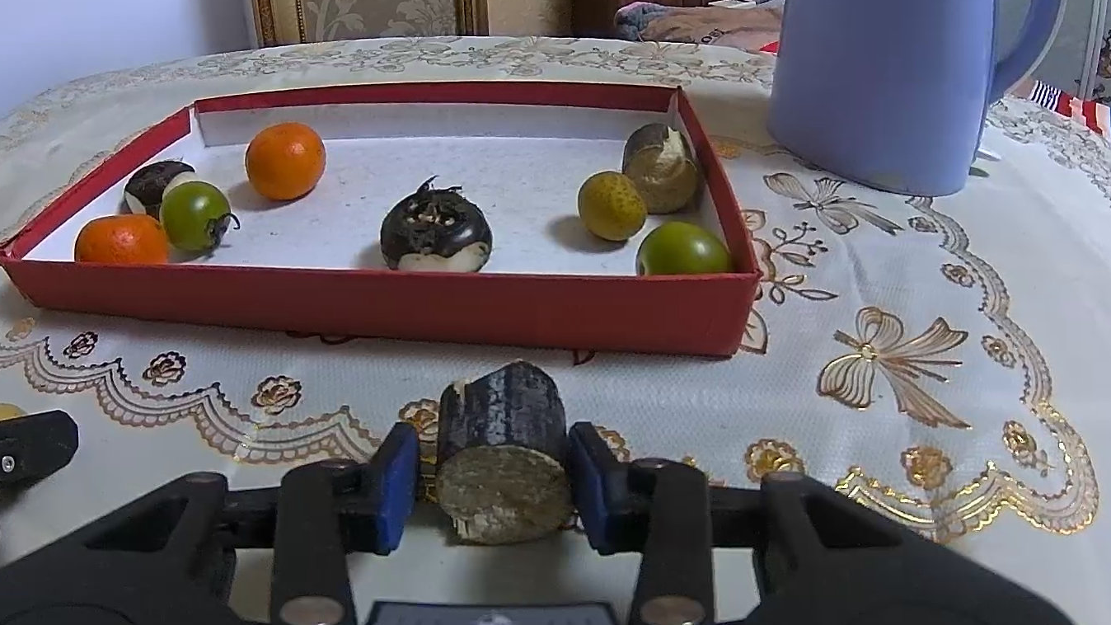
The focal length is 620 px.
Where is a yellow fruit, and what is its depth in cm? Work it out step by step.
Pixel: (612, 209)
Endpoints: (592, 176), (629, 238)
Apparent size = √((629 − 592)² + (238 − 176)²) = 72 px
Physical size ≈ 2.9 cm
Distance = focal length × physical size / apparent size = 620 × 2.9 / 72 = 25.0 cm
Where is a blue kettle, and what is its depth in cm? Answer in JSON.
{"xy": [887, 71], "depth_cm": 27.3}
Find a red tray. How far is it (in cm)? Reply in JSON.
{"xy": [520, 145], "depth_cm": 33.8}
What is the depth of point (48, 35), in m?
0.72
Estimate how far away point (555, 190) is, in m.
0.29
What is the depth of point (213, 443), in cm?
17.5
